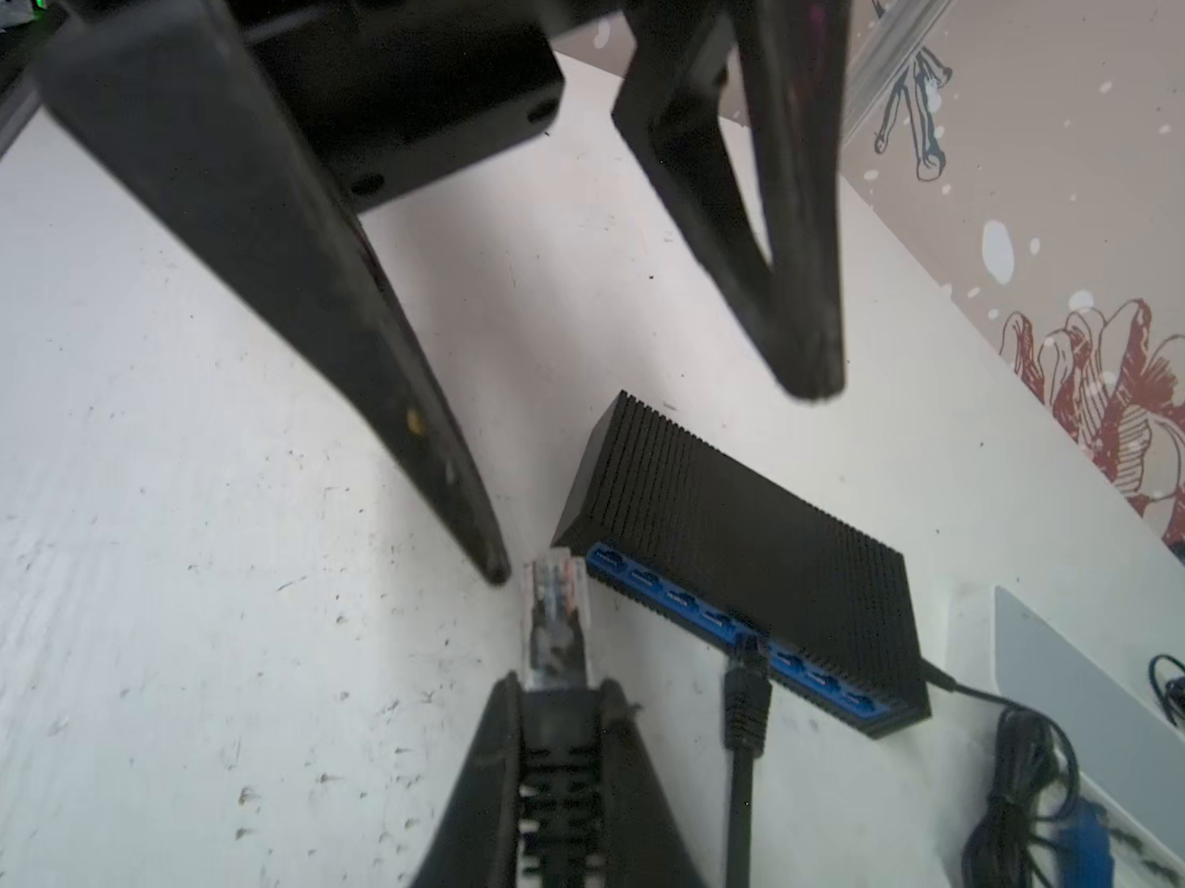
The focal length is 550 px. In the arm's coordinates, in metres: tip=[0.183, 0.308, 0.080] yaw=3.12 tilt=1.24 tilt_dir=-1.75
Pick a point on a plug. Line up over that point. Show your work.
Plug: at (554, 615)
Spot straight below the gripper: (551, 706)
Gap right in the image ≈ -0.003 m
Gap up in the image ≈ 0.011 m
Image right, in the arm's axes = (cos(yaw), sin(yaw)) = (cos(3.12), sin(3.12)) = (-1.000, 0.022)
Image up, in the arm's axes = (-sin(yaw), cos(yaw)) = (-0.022, -1.000)
Move = gap right · image right + gap up · image up = -0.003 · (-1.000, 0.022) + 0.011 · (-0.022, -1.000) = (0.003, -0.011) m
New position = tip + move = (0.183, 0.308) + (0.003, -0.011) = (0.186, 0.297) m
Distance to move = √(0.003² + (-0.011)²) = 0.011 m
Lined up to begin with (within 0.02 m)? 0.011 < 0.02, so yes
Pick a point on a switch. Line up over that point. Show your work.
Switch: at (752, 538)
Spot straight below the gripper: (551, 706)
Gap right in the image ≈ 0.104 m
Gap up in the image ≈ 0.076 m
Image right, in the arm's axes = (cos(yaw), sin(yaw)) = (cos(3.12), sin(3.12)) = (-1.000, 0.022)
Image up, in the arm's axes = (-sin(yaw), cos(yaw)) = (-0.022, -1.000)
Move = gap right · image right + gap up · image up = 0.104 · (-1.000, 0.022) + 0.076 · (-0.022, -1.000) = (-0.106, -0.074) m
New position = tip + move = (0.183, 0.308) + (-0.106, -0.074) = (0.077, 0.234) m
Distance to move = √((-0.106)² + (-0.074)²) = 0.129 m
Lined up to begin with (within 0.02 m)? 0.129 ≥ 0.02, so no
